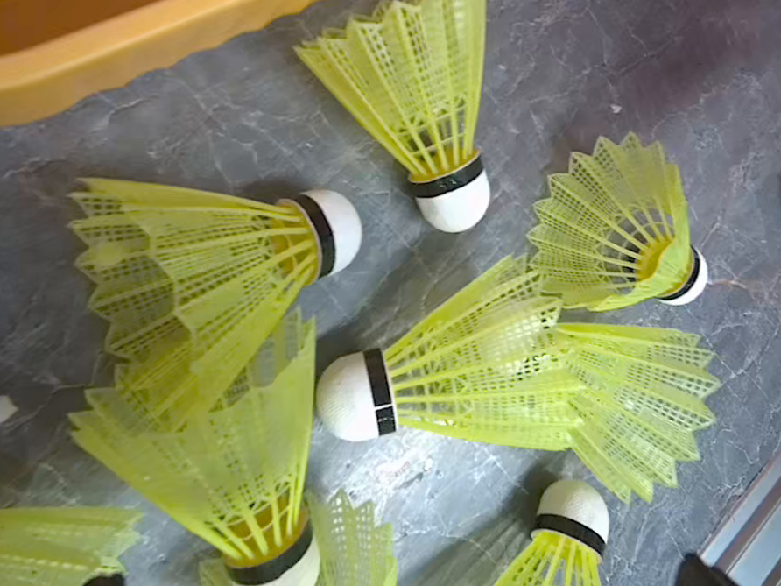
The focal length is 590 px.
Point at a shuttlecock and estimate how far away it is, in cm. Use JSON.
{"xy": [402, 64], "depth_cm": 17.5}
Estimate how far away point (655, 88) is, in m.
0.284
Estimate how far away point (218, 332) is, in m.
0.142
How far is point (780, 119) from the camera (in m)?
0.323
